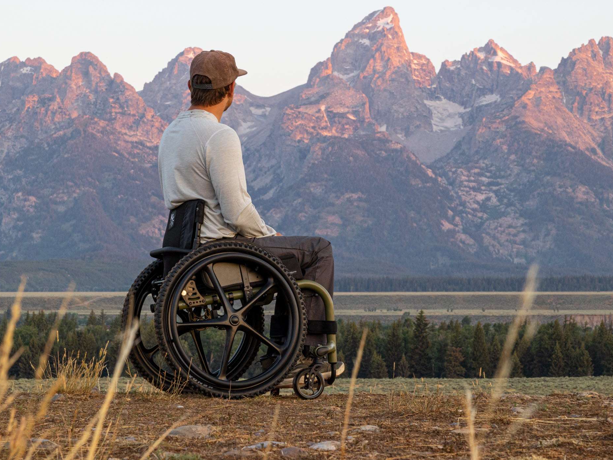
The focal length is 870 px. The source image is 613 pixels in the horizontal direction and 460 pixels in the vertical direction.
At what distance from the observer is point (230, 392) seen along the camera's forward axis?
25.1 feet

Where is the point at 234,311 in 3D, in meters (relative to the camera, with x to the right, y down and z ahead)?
(-0.62, 0.71, 7.51)

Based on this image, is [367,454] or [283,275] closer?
[367,454]

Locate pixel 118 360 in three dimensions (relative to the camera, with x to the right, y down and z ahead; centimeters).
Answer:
(-63, 44, 291)

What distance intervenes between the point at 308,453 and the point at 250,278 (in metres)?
2.97

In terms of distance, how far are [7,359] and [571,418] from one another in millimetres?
4830

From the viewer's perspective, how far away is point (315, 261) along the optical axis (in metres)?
8.38

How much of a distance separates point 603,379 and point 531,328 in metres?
10.5

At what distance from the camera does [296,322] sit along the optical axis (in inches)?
305

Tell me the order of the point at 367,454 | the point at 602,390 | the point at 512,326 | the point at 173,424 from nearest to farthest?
the point at 512,326
the point at 367,454
the point at 173,424
the point at 602,390

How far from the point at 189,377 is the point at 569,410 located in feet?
10.7

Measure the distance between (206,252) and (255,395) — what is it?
1.37m

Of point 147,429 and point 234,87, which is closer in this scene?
point 147,429

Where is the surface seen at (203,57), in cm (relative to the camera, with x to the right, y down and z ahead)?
(-98, -164, 823)

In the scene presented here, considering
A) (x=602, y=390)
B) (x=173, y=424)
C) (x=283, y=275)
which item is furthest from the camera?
(x=602, y=390)

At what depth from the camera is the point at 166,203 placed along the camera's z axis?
8319mm

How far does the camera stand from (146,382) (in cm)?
1043

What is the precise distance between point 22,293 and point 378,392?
7103 mm

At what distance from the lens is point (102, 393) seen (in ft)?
27.4

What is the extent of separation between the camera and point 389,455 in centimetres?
500

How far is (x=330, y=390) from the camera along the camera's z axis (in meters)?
10.7

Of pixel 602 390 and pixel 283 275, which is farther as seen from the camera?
pixel 602 390

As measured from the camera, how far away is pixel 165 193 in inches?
327
